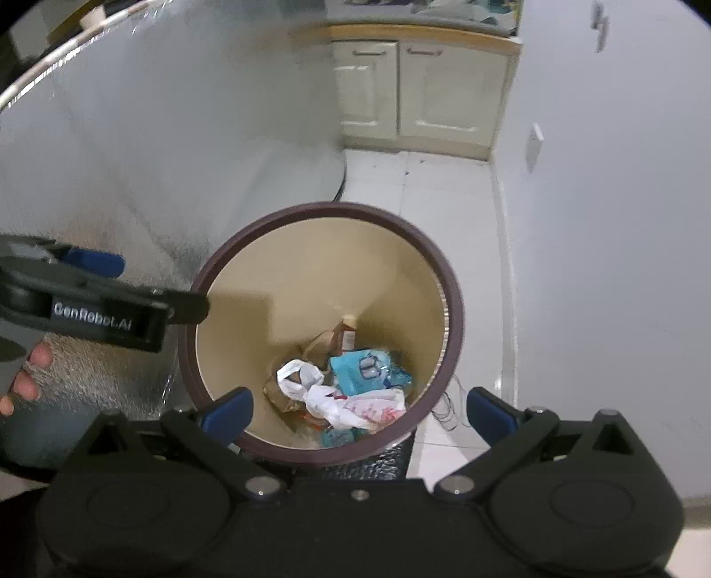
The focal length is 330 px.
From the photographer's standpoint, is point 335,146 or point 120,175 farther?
point 335,146

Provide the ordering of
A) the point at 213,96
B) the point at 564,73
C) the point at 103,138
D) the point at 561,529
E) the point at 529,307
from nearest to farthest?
1. the point at 561,529
2. the point at 103,138
3. the point at 213,96
4. the point at 564,73
5. the point at 529,307

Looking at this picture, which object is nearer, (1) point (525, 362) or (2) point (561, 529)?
(2) point (561, 529)

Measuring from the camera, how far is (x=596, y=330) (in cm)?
37.6

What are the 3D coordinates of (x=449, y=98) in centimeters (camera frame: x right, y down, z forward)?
(28.6, -69.0, 90.3)

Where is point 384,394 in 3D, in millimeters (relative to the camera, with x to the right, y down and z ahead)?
(25, 101, 378)

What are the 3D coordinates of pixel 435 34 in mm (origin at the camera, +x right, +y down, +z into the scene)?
(211, -798, 703)

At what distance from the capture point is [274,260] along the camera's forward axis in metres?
0.358

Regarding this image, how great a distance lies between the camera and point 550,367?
20.11 inches

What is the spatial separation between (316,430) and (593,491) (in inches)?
16.73

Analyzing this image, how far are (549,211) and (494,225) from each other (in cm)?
38.8

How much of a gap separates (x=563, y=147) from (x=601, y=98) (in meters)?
0.169

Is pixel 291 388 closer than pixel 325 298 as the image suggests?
Yes

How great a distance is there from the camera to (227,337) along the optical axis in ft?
1.113

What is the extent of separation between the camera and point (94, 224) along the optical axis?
0.242 metres

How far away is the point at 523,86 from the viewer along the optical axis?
68.3cm

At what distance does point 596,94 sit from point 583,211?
0.202m

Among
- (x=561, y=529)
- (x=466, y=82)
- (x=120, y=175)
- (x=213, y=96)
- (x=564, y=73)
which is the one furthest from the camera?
(x=466, y=82)

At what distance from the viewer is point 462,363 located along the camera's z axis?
0.764m

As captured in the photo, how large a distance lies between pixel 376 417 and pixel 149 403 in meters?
0.295

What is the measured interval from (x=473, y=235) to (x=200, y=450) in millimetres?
987

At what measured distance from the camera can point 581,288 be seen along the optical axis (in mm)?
435

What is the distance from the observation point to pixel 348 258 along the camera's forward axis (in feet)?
1.248
